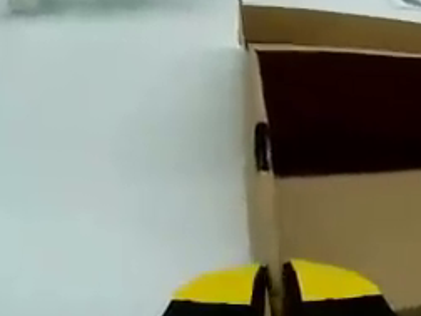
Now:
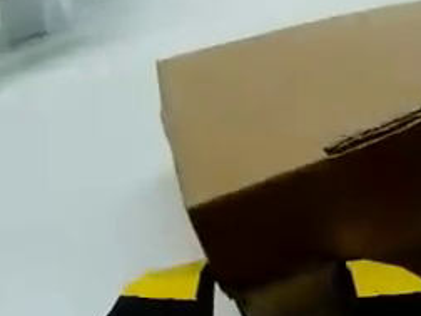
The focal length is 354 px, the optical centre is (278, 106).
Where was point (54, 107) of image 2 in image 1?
[117, 58]
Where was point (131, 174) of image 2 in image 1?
[179, 153]
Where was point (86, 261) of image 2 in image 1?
[103, 227]
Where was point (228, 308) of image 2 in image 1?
out of view
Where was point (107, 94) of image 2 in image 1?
[177, 62]
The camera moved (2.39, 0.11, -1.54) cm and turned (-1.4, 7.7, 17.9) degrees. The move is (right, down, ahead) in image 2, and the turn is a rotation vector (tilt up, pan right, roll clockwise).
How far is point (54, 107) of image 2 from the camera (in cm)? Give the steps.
In image 1: (117, 58)
Lens distortion: too large to triangulate
Depth by eye: about 33.1 cm
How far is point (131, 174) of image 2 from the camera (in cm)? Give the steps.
In image 1: (179, 153)
Lens distortion: too large to triangulate
Depth by eye: about 26.2 cm
